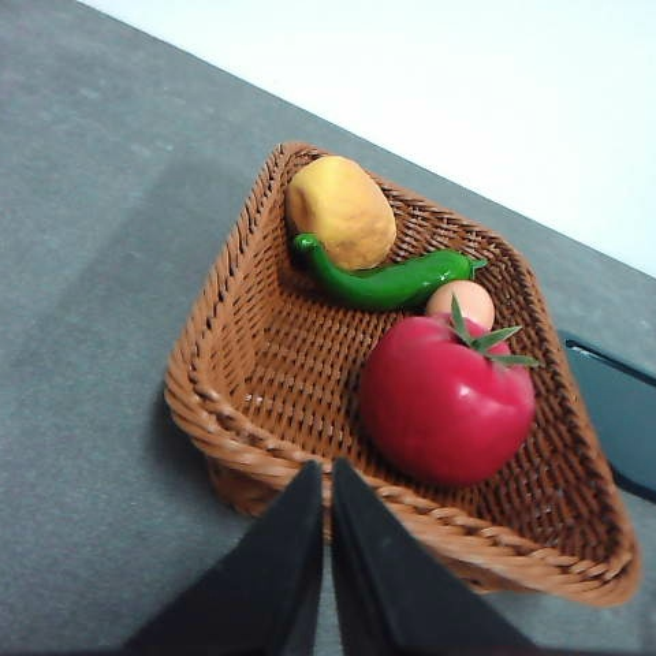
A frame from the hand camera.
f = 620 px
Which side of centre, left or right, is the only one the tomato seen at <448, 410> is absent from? Left
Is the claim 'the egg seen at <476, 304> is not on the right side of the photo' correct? No
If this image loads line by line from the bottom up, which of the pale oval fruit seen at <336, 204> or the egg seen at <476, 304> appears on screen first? The egg
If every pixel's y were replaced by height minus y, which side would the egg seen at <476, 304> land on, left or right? Right
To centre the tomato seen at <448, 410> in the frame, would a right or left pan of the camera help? Right
